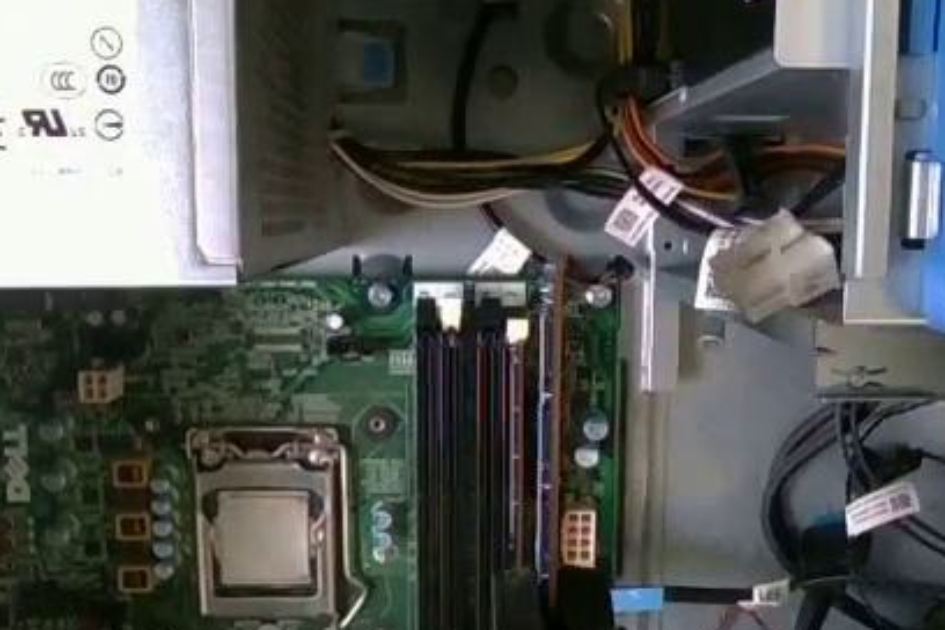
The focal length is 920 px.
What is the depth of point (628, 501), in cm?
32.5
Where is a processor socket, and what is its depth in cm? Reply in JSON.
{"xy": [276, 531], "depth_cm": 30.6}
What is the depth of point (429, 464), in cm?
30.2
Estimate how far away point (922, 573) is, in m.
0.33
